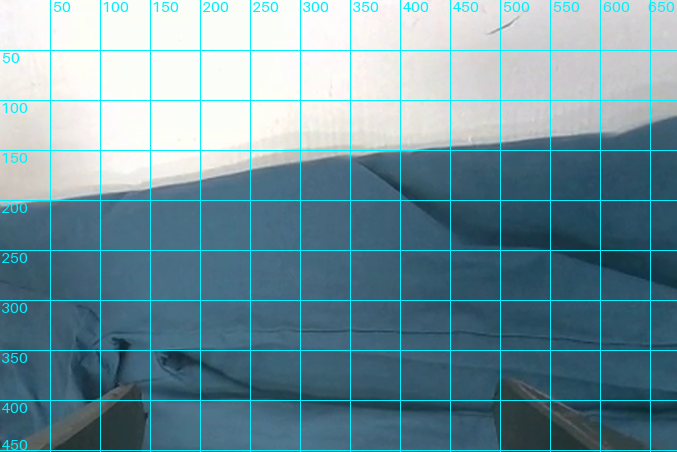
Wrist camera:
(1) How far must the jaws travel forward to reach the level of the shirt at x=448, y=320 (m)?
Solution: 0.111 m
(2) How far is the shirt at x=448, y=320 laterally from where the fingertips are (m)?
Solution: right by 0.067 m
